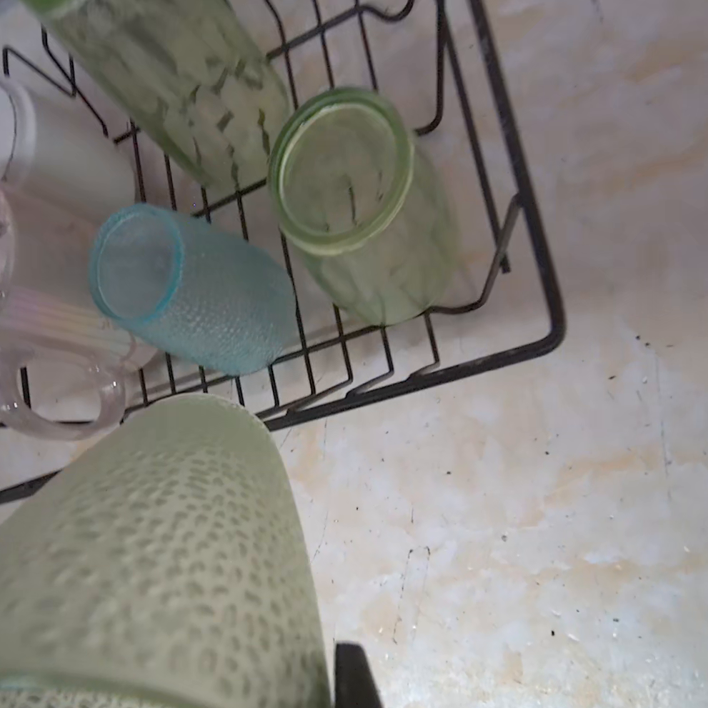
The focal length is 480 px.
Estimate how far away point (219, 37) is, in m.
0.242
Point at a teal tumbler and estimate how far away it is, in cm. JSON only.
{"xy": [184, 283], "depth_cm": 21.7}
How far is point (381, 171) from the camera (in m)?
0.188
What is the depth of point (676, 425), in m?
0.243
